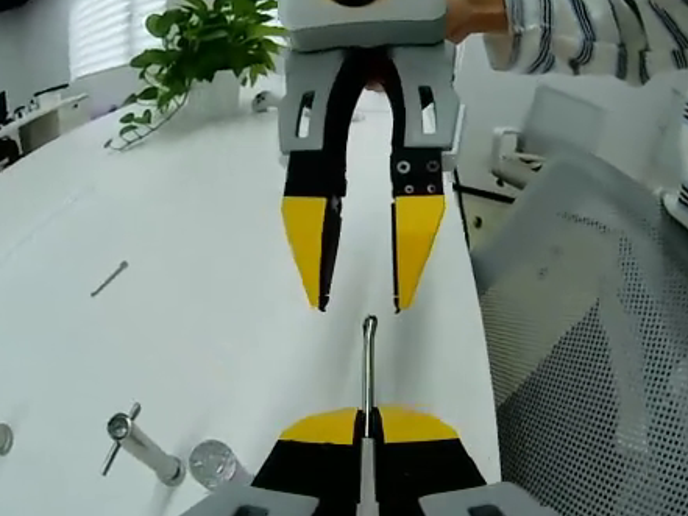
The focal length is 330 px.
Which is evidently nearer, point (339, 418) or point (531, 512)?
point (531, 512)

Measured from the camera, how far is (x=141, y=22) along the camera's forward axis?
204.2 cm

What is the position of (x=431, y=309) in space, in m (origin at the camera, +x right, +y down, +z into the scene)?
(0.072, 0.043, 0.266)

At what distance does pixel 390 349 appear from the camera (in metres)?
0.229

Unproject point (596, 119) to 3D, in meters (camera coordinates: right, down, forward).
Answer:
(1.554, -0.884, 1.477)

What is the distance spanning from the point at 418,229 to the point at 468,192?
2395 millimetres

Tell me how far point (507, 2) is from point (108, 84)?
376.3 cm

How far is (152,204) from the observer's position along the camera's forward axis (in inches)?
14.81

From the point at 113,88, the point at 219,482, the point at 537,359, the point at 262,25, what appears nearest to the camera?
the point at 219,482

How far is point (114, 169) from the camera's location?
1.561 feet

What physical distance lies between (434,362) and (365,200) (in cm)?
24.5

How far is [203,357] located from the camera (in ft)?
0.685

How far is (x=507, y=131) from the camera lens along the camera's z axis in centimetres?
165.5

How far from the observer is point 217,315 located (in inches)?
9.50

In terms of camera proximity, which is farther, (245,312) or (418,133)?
(245,312)

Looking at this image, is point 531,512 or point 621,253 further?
point 621,253

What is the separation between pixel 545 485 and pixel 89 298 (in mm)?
390

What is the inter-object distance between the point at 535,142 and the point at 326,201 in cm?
206.9

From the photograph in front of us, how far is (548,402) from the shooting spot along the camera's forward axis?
195mm

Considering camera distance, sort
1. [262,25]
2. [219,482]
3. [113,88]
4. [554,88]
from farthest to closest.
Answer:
[113,88]
[554,88]
[262,25]
[219,482]

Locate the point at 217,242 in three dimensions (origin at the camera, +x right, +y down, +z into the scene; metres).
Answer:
(-0.128, -0.016, 0.318)

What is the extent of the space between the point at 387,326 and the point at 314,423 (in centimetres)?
16.1

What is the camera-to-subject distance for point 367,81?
0.160m
